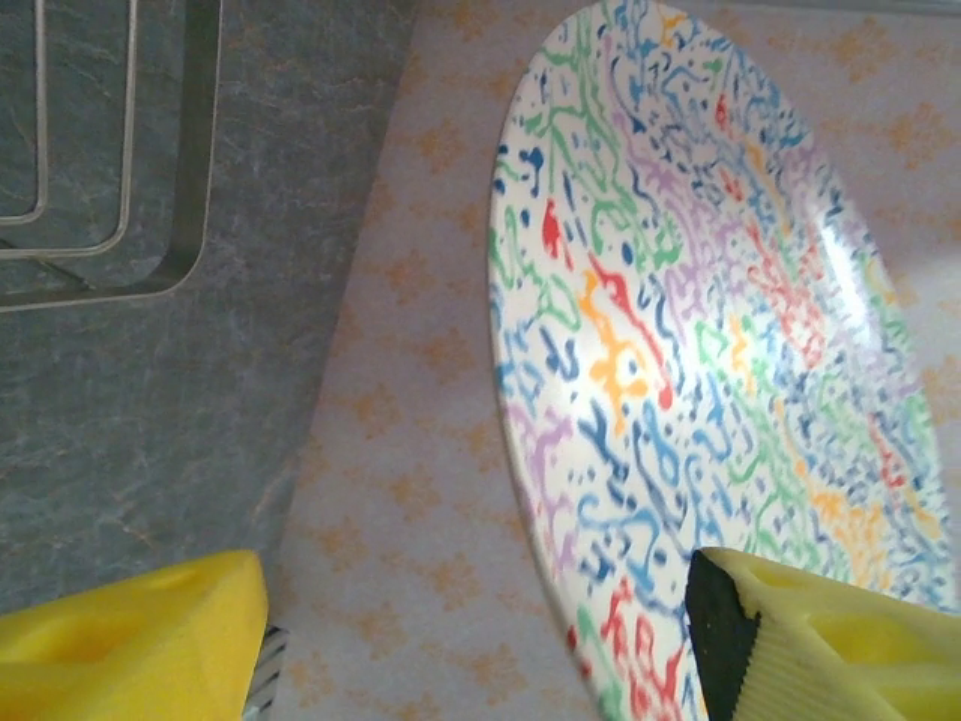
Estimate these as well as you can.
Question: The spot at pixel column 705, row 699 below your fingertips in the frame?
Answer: Yes.

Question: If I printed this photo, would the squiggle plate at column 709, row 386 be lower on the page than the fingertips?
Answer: No.

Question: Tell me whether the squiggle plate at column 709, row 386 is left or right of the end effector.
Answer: Right.

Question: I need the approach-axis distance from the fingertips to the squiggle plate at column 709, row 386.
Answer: 7.6 centimeters.

